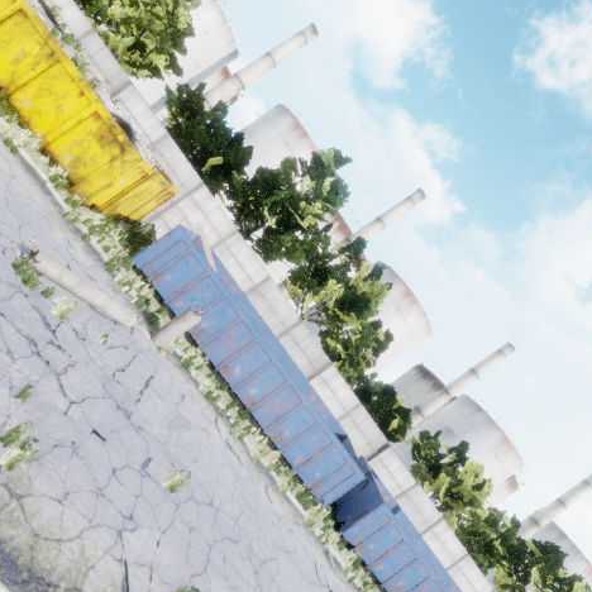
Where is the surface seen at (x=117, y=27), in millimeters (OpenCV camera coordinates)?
(-11283, -17017, 27828)

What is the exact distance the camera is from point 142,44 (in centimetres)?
2206

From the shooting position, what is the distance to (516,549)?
28422 mm

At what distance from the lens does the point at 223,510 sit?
891 cm

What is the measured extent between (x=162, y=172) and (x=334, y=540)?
1695 centimetres

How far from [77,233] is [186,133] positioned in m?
16.3

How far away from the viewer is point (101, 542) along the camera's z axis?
18.0 feet

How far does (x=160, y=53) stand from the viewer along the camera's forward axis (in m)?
23.6

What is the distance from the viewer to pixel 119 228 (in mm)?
15523

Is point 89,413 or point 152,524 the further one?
point 89,413

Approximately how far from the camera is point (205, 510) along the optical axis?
827 centimetres

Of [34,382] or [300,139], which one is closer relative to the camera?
[34,382]

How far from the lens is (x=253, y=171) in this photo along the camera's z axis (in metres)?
50.9

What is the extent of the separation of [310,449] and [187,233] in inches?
379

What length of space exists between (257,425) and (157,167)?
12.3m

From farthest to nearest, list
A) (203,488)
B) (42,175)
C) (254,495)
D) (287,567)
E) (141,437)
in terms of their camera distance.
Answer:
(42,175) > (254,495) > (287,567) > (203,488) > (141,437)

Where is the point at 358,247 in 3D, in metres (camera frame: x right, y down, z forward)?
(3.98, -2.97, 25.30)

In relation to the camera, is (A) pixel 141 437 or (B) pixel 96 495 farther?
(A) pixel 141 437

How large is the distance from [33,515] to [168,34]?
977 inches

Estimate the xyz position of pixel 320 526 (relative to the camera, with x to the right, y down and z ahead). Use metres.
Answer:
(0.93, 8.51, 14.32)

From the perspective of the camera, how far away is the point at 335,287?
2461cm

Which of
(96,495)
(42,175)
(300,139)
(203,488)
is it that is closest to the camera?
(96,495)

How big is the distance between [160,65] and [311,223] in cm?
1157
